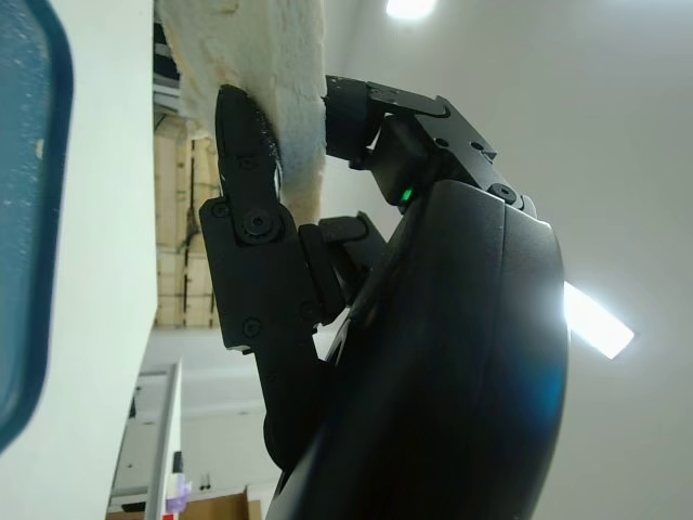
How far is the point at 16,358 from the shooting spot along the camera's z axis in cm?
18.0

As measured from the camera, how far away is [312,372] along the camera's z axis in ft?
0.231

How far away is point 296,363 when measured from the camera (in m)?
0.071
